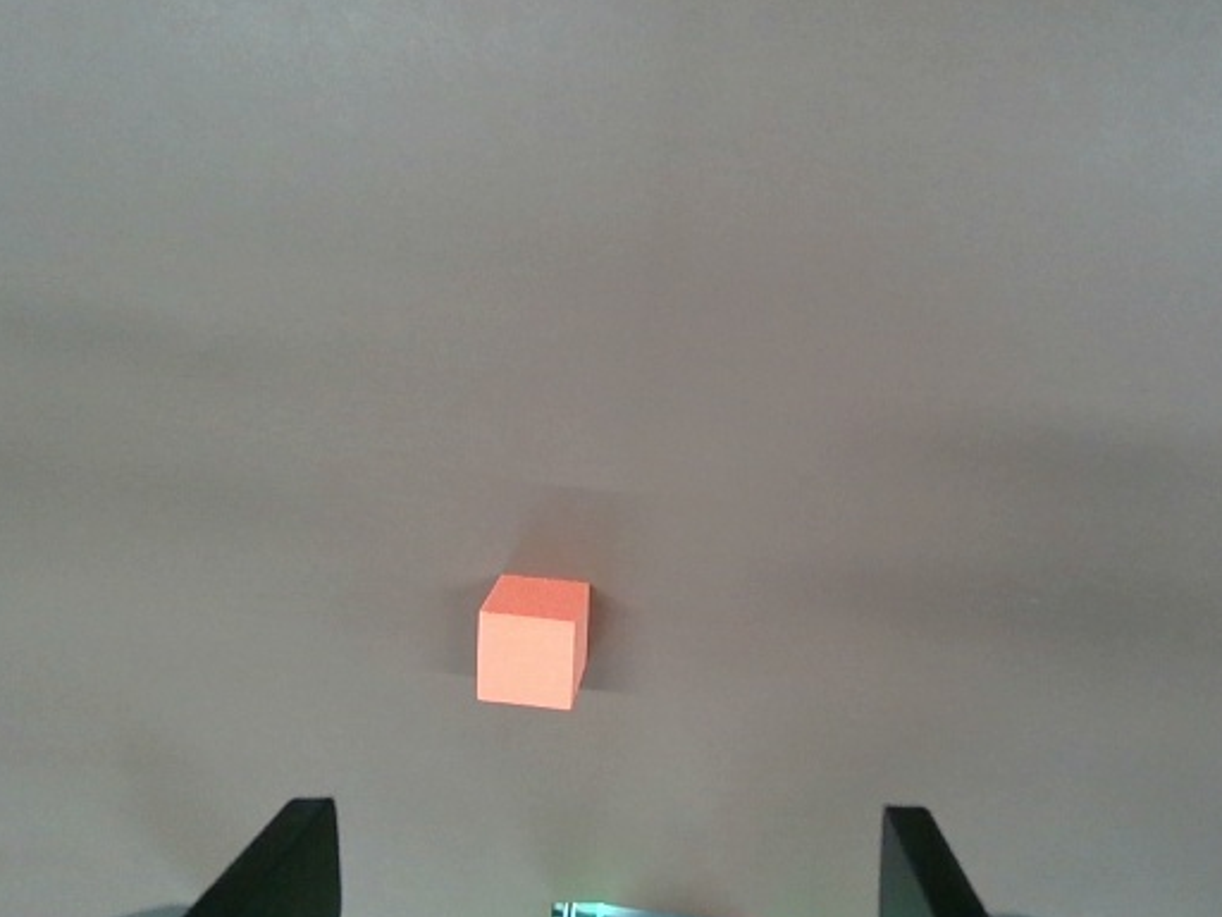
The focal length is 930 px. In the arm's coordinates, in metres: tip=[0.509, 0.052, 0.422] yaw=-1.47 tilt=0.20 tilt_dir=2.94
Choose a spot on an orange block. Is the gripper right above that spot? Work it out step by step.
Orange block: pixel (533, 643)
Spot straight below the gripper: (695, 372)
Offset right in the image ≈ -0.099 m
Offset up in the image ≈ -0.157 m
Image right, in the arm's axes = (cos(yaw), sin(yaw)) = (cos(-1.47), sin(-1.47)) = (0.101, -0.995)
Image up, in the arm's axes = (-sin(yaw), cos(yaw)) = (0.995, 0.101)
Move = offset right × image right + offset up × image up = -0.099 × (0.101, -0.995) + (-0.157) × (0.995, 0.101) = (-0.166, 0.083) m
New position = tip + move = (0.509, 0.052) + (-0.166, 0.083) = (0.343, 0.135) m
Distance to move = √((-0.166)² + 0.083²) = 0.186 m
Lined up (within 0.02 m)? 0.186 ≥ 0.02, so no
